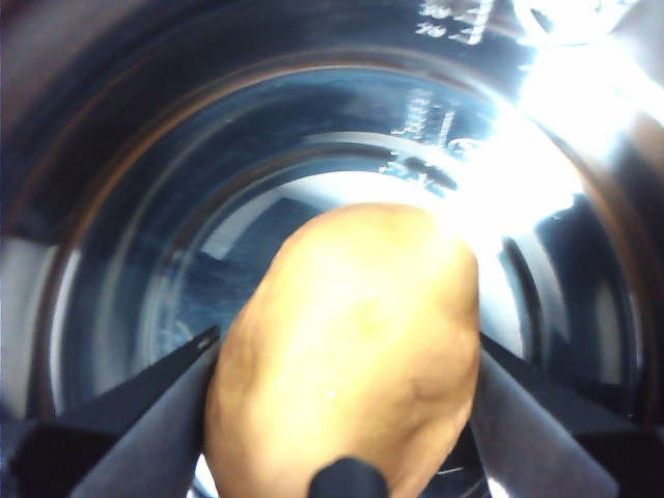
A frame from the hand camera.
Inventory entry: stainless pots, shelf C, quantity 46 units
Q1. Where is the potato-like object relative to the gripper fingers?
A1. Between the gripper fingers

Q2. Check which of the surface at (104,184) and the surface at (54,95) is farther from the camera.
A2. The surface at (104,184).

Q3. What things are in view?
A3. A potato-like object, dark gripper fingers and a shiny round metal container with embossed markings.

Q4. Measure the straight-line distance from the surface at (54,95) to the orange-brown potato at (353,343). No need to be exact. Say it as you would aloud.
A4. Three inches.

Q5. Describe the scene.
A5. A brightly lit, lumpy, orange-tan object that looks like a potato is between dark gripper fingers. Behind it is the shiny, round interior of a metal container, with ring-shaped ridges and a strong glare on the right.

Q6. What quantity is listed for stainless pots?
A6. 46 units

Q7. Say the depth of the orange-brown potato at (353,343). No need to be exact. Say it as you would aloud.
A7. Three inches.

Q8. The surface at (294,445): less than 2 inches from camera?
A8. No.

